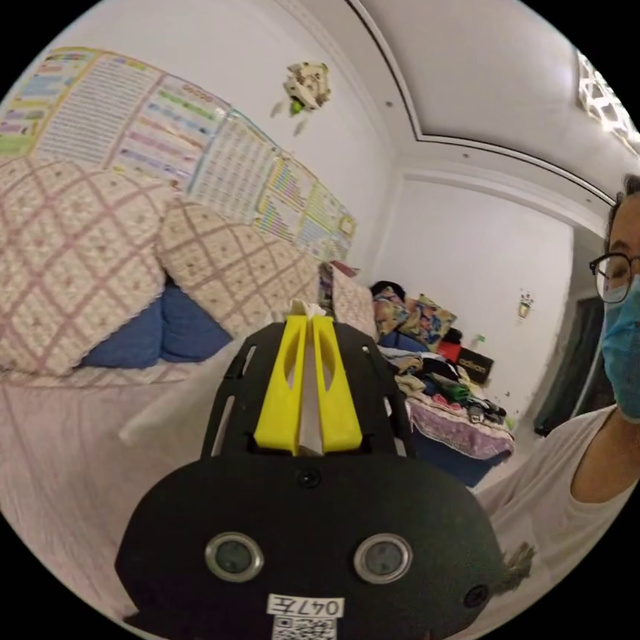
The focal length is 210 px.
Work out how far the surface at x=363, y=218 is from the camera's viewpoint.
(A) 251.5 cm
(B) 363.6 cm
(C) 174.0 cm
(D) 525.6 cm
(A)
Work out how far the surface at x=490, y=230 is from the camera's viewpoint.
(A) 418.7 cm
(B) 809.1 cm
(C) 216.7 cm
(C)
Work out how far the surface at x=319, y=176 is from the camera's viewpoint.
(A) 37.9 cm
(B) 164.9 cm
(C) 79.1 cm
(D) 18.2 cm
(B)
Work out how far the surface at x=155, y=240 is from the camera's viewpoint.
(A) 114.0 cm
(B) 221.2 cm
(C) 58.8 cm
(C)
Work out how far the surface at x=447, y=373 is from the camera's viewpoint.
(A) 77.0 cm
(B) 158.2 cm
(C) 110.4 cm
(B)
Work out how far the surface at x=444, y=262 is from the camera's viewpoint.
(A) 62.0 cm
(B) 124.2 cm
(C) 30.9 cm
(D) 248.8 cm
(D)
